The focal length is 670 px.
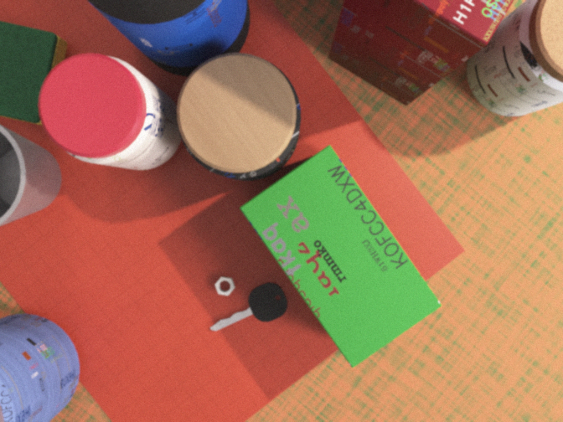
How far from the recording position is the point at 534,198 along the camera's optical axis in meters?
0.501

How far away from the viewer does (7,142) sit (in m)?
0.481

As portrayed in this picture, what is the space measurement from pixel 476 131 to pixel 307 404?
0.242 metres

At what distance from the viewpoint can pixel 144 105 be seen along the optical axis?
1.240 ft

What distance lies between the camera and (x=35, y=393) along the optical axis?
0.418 meters

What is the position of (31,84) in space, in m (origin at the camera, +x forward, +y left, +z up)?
(0.475, 0.176, 0.089)

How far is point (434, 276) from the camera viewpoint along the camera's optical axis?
1.652 ft

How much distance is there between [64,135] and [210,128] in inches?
3.21

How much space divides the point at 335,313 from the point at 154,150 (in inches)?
6.16

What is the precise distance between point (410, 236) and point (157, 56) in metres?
0.224

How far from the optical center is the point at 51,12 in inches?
19.74

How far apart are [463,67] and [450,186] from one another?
89 millimetres

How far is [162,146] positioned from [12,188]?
0.446 ft

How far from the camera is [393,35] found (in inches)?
14.09

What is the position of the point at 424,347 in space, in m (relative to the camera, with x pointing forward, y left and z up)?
(0.505, -0.108, -0.103)

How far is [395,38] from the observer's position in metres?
0.361

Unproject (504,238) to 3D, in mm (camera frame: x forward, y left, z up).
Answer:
(502, -168, -21)

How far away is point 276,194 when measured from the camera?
426 millimetres
